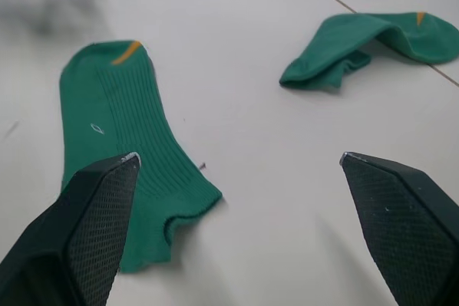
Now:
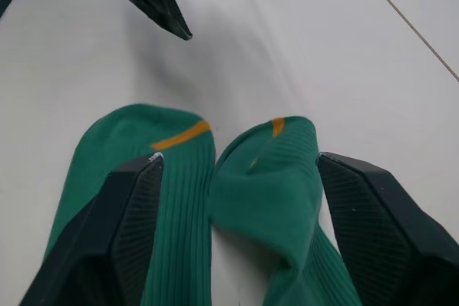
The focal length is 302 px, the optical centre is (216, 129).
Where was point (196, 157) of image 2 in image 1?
[141, 68]
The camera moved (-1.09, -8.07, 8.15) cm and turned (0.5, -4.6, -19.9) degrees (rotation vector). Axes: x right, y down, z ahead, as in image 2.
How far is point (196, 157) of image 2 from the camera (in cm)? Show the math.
Match in image 1: (141, 68)
Lens distortion: small
With the camera's turn undone = (141, 68) rotated by (-0.5, 4.6, 19.9) degrees = (190, 54)
Disparity in y = 54 - 157 = -103 px
Pixels from centre = 54 - 129 = -75 px
Depth = (focal length × move down - pixels from centre × move ahead) / disparity = (302 × (-8.07) - (-75) × 8.15) / (-103) = (-2437.14 - (-611.25)) / (-103) = -1825.89 / (-103) = 17.7 cm
